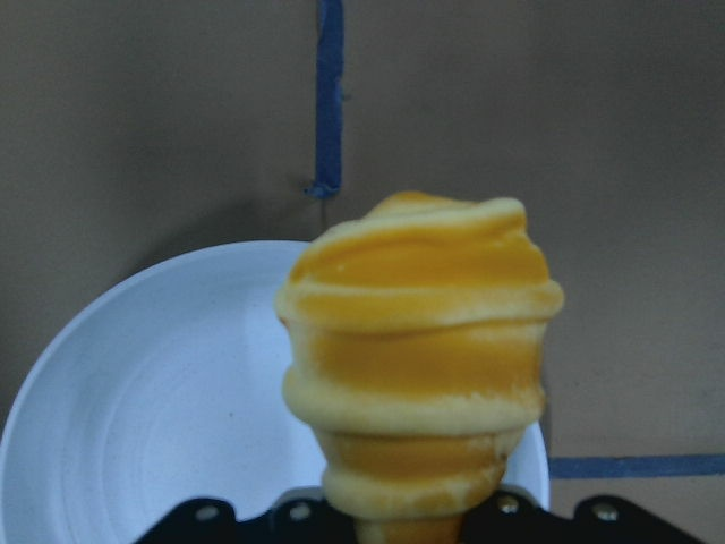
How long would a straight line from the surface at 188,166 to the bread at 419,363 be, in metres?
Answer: Looks like 0.136 m.
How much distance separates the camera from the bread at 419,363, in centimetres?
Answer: 10.5 cm from the camera.
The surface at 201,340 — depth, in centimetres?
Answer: Somewhere near 20.3 cm.
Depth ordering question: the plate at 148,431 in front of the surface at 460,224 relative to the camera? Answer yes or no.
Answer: no
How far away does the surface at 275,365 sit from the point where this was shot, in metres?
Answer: Looks like 0.208 m.
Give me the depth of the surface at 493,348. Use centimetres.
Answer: I'd estimate 10.8 cm.
